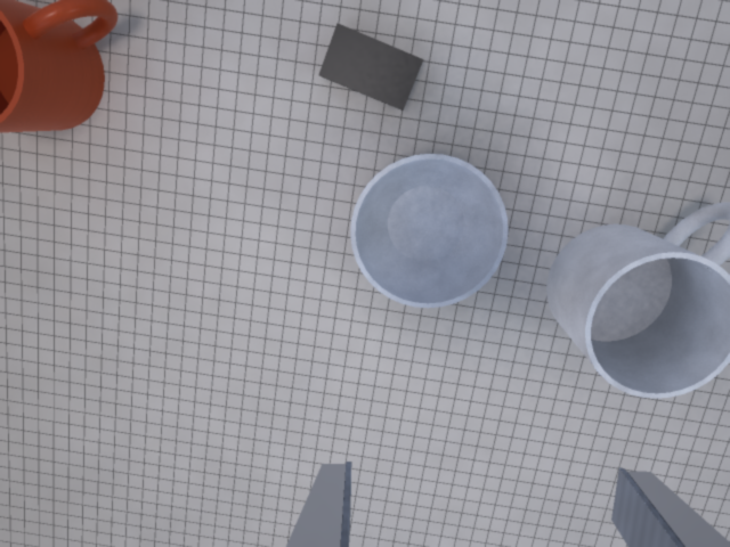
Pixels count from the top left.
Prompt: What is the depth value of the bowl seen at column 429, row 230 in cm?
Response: 38.1 cm

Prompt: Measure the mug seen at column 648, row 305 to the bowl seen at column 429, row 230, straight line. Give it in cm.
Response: 15.7 cm

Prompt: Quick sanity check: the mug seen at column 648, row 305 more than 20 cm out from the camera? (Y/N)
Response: Y

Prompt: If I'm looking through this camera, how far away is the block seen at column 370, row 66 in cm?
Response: 34.2 cm

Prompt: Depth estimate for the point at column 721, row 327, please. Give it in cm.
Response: 32.5 cm

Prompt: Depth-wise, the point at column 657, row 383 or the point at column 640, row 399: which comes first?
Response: the point at column 657, row 383

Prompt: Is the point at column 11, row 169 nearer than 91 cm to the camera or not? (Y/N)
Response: Y

